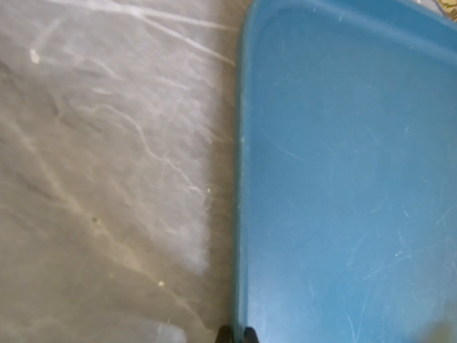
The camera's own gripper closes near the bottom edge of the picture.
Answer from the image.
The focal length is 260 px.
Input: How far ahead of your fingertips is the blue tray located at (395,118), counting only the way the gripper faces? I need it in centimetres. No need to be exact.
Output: 7 cm in the pointing direction.
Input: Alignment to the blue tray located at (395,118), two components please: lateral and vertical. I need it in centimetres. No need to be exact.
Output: Move the gripper 8 cm right and 6 cm up.
